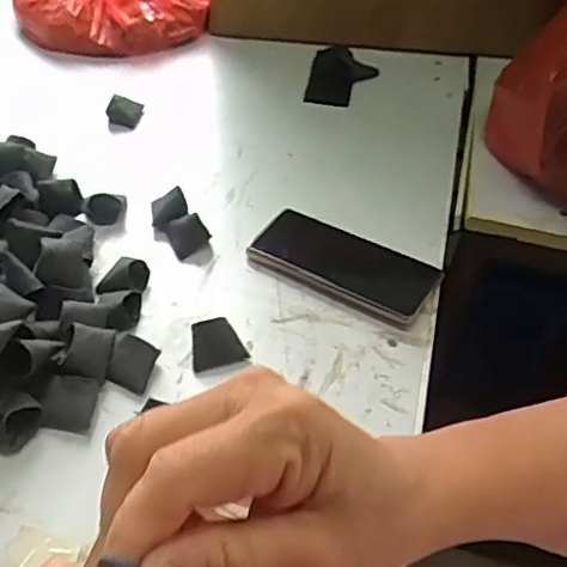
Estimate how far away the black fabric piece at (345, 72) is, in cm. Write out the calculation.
Edges: (308, 75), (378, 75)
Physical size parallel to the image plane ≈ 8.4 cm
Size in the image = 378 - 308 = 70 px
Focal length ≈ 660 px
Depth = focal length · physical size / size in the image = 660 · 8.4 / 70 = 79.2 cm
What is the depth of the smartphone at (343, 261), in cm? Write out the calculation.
Edges: (262, 232), (425, 300)
Physical size parallel to the image plane ≈ 15.6 cm
Size in the image = √((425 - 262)² + (300 - 232)²) = 177 px
Depth = focal length · physical size / size in the image = 660 · 15.6 / 177 = 58.2 cm
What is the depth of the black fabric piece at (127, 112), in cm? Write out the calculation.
Edges: (107, 104), (141, 118)
Physical size parallel to the image plane ≈ 4.1 cm
Size in the image = √((141 - 107)² + (118 - 104)²) = 37 px
Depth = focal length · physical size / size in the image = 660 · 4.1 / 37 = 73.1 cm
